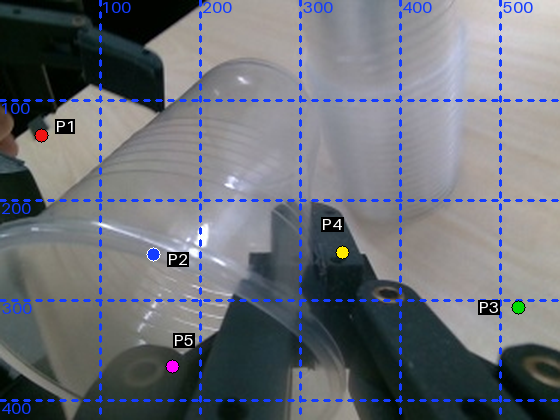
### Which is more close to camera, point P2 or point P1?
point P2

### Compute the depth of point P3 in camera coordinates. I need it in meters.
roughly 0.176 metres

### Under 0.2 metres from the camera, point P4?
yep

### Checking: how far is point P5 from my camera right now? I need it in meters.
roughly 0.055 metres

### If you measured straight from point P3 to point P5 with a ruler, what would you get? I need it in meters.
roughly 0.175 metres

